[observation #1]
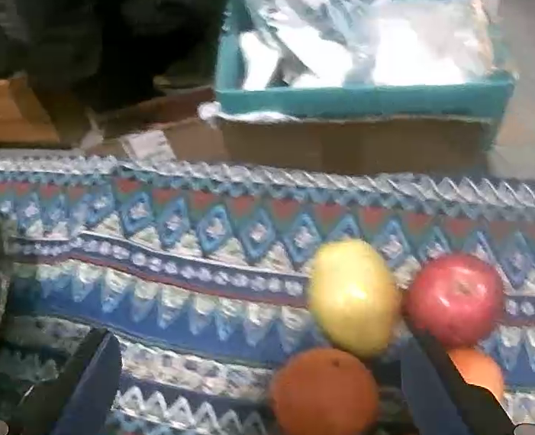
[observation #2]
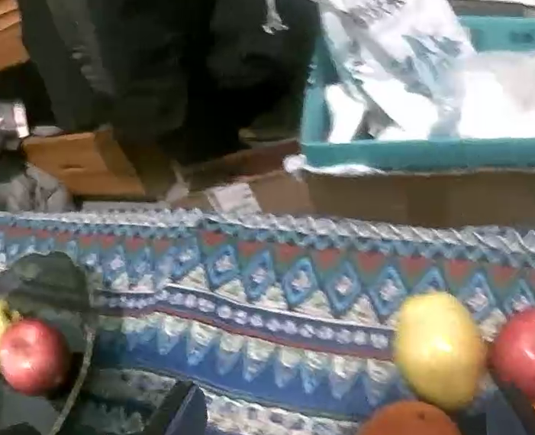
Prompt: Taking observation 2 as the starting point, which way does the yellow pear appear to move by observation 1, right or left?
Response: left

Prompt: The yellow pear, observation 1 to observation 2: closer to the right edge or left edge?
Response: right edge

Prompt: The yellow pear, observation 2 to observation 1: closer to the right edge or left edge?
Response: left edge

